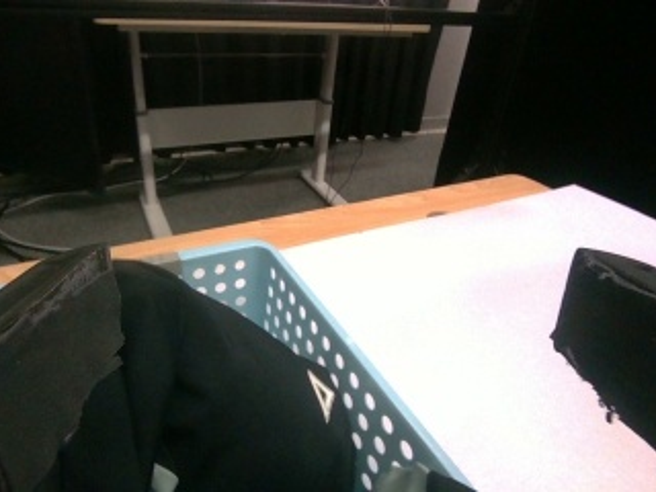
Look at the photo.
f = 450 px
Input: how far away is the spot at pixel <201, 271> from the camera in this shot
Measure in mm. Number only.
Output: 298
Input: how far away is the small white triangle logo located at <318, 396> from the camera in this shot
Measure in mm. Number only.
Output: 218
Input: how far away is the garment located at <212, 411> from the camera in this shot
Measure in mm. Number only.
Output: 163
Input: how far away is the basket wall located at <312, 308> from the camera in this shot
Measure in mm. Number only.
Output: 266
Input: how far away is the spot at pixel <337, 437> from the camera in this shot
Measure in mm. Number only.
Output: 215
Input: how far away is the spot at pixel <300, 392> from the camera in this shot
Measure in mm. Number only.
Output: 205
